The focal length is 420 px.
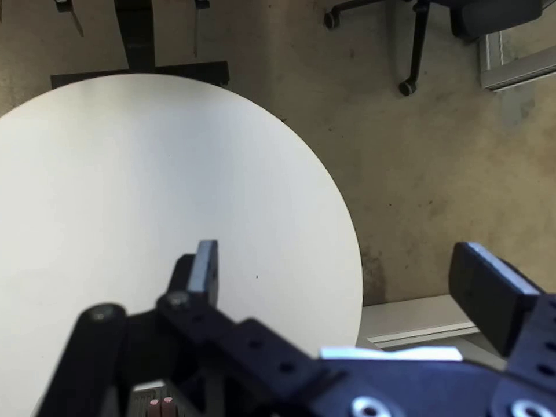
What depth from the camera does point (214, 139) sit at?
0.84 meters

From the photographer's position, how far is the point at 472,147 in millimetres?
1857

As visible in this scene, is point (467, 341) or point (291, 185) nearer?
point (291, 185)

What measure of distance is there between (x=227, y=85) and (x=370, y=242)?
84.0 centimetres

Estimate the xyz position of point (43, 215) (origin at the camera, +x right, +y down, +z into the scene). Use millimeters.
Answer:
(-435, 12, 763)

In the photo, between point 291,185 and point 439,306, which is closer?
point 291,185

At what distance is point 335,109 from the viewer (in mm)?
1692

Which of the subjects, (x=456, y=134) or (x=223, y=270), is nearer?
(x=223, y=270)

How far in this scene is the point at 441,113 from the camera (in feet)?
5.94

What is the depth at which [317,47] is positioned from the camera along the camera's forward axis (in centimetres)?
166.4

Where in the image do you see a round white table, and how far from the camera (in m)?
[130, 191], 0.805 m

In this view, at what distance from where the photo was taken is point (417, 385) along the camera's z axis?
90mm

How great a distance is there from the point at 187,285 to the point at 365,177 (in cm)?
166.0

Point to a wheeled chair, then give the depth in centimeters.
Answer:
(420, 40), 159.2 centimeters

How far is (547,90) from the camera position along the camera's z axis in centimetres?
194.4

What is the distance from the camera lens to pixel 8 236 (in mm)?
749

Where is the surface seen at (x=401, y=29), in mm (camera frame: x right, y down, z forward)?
(495, -723, 1754)

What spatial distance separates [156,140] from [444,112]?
4.569ft

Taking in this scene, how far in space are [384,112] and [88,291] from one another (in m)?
1.36
